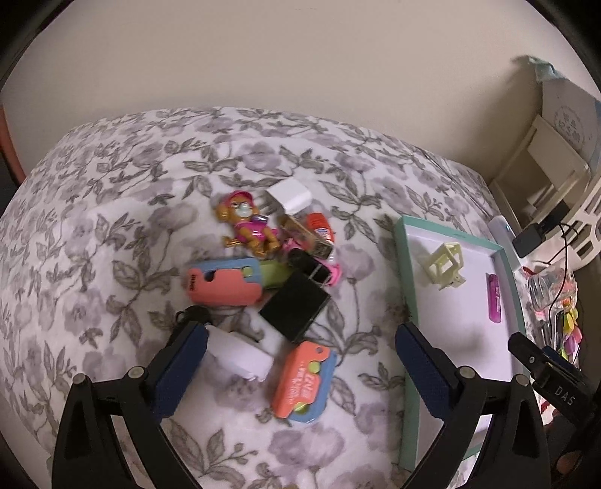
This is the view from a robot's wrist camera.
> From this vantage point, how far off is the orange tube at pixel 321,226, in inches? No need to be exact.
About 10 in.
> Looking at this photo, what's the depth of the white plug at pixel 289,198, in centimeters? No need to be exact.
About 26 cm.
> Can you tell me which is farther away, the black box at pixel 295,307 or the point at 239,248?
The point at 239,248.
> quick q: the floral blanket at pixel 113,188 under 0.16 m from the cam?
No.
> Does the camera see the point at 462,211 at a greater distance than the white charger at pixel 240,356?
Yes.
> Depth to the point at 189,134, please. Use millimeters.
About 343 mm.
